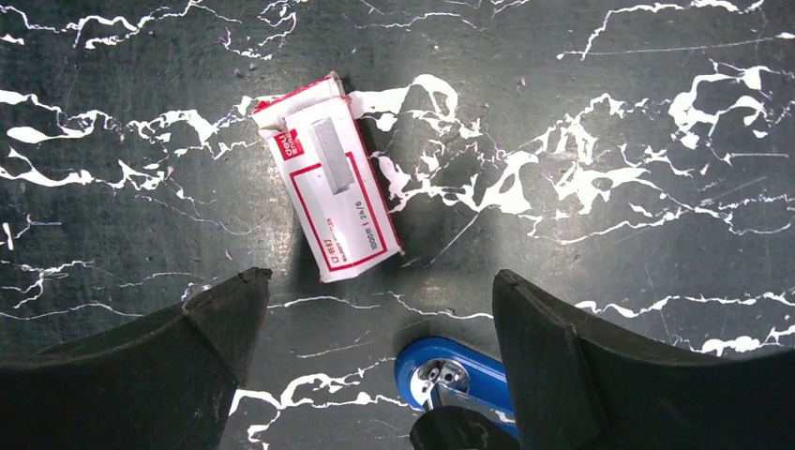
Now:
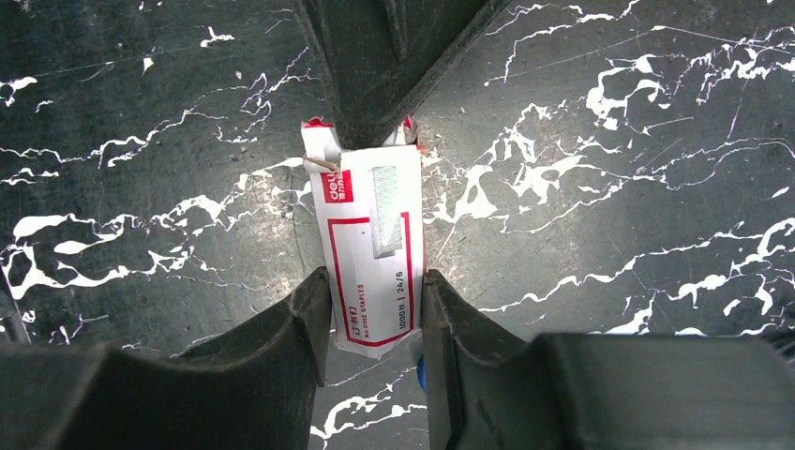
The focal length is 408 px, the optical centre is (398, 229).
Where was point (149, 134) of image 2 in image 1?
[142, 19]
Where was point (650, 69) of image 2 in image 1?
[758, 85]
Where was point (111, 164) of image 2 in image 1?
[89, 45]
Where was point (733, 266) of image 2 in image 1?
[772, 333]
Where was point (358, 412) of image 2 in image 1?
[321, 390]
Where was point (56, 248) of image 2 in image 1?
[10, 132]
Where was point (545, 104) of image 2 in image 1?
[621, 98]
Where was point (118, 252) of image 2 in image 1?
[83, 154]
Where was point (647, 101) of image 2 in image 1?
[741, 124]
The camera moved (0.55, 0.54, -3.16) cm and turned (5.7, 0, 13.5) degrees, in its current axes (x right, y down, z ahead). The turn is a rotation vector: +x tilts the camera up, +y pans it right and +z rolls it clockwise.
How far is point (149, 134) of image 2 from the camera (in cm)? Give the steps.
In image 1: (142, 19)
Lens distortion: small
Corrected for the turn = (142, 19) rotated by (-5.7, 0, -13.5) degrees = (116, 129)
Disparity in x = 116 - 149 = -33 px
Pixels from centre = 116 - 398 = -282 px
Depth = (focal length * move right - pixels from centre * move ahead) / disparity = (408 * 0.55 - (-282) * (-3.16)) / (-33) = (224.4 - 891.12) / (-33) = -666.72 / (-33) = 20.2 cm
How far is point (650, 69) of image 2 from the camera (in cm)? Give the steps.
In image 1: (758, 85)
Lens distortion: small
Corrected for the turn = (758, 85) rotated by (-5.7, 0, -13.5) degrees = (707, 53)
Disparity in x = 707 - 650 = 57 px
Pixels from centre = 707 - 398 = 309 px
Depth = (focal length * move right - pixels from centre * move ahead) / disparity = (408 * 0.55 - 309 * (-3.16)) / 57 = (224.4 - (-976.44)) / 57 = 1200.84 / 57 = 21.1 cm
